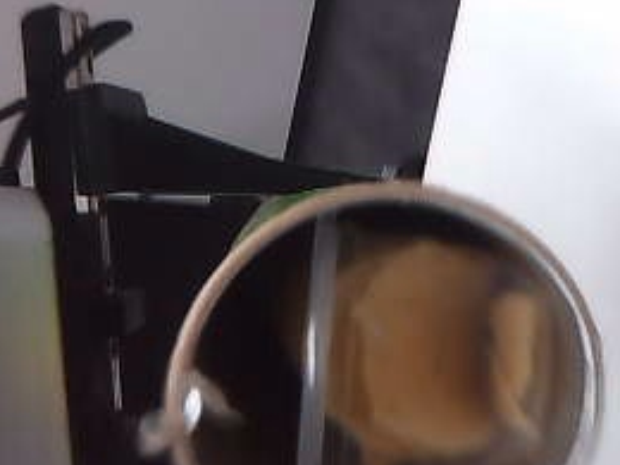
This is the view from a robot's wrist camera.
Input: Estimate the camera's range to the spot at pixel (89, 430). Measure in centimeters. Just the number.
Output: 30.2
Input: Depth comparison between the spot at pixel (408, 416) and the spot at pixel (72, 282): which is farther?
Output: spot at pixel (72, 282)
Input: Estimate the camera's range to the spot at pixel (349, 132). Measure in centimeters. Just the number.
Output: 267.4
Input: Distance of the spot at pixel (349, 1) from the lens? Measure in centimeters. Just the number.
Output: 282.8
